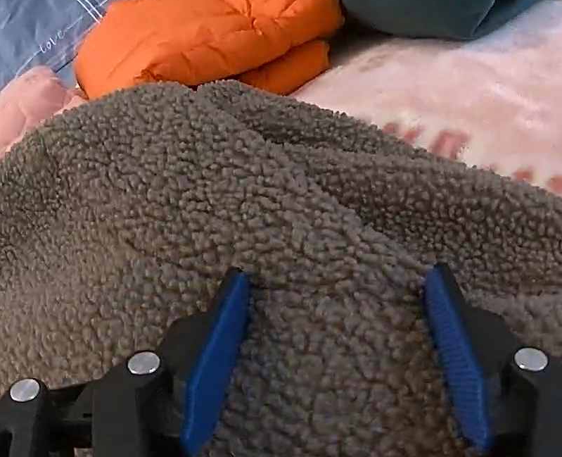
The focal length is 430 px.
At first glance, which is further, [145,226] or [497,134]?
[497,134]

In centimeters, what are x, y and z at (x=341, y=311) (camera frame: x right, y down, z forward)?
(1.6, 2.3, 11.7)

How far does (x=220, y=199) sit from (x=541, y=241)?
4.23 inches

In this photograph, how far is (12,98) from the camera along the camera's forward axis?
0.418m

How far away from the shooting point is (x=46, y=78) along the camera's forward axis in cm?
42.5

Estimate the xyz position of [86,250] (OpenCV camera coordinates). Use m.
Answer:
(-0.073, 0.010, 0.152)

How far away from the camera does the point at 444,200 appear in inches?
5.43

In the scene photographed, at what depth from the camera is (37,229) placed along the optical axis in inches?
6.67

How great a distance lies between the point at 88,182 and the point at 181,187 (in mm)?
48

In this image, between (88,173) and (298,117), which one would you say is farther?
(298,117)

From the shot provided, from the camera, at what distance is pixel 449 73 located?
0.946ft

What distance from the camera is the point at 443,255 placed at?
13.6 centimetres

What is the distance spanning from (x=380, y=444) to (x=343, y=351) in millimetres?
27

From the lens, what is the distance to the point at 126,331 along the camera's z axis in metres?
0.126

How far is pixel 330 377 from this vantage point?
107 millimetres

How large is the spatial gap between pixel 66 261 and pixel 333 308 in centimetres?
10.2

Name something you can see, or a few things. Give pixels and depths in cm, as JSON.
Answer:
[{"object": "grey fleece", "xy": [278, 277], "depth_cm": 12.6}]

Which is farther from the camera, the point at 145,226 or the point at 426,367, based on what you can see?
the point at 145,226
